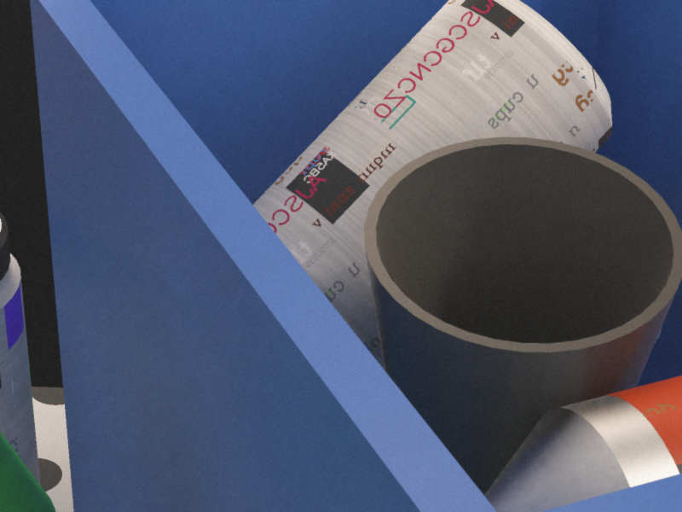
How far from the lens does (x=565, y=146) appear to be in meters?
0.576

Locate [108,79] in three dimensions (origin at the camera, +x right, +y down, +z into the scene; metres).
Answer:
(-0.063, -0.048, 0.596)

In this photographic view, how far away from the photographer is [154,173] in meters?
0.562

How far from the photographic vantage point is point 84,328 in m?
0.675

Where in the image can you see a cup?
[516,279]

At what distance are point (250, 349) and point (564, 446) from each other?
0.252 feet

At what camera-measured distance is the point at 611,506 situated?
0.431 m

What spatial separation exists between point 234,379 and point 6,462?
0.247 ft

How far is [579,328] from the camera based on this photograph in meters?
0.597

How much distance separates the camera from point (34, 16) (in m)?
0.651

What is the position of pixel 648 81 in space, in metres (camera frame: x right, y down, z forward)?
(0.098, -0.055, 0.698)

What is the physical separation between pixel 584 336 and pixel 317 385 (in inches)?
5.59

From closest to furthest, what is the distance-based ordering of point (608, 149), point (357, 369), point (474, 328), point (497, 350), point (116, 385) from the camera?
point (357, 369) < point (497, 350) < point (474, 328) < point (116, 385) < point (608, 149)

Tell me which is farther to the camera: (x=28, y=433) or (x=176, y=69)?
(x=28, y=433)

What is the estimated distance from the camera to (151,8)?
2.144 feet

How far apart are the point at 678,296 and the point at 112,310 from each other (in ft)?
0.623

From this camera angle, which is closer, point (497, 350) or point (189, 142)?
point (497, 350)

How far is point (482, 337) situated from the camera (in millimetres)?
521
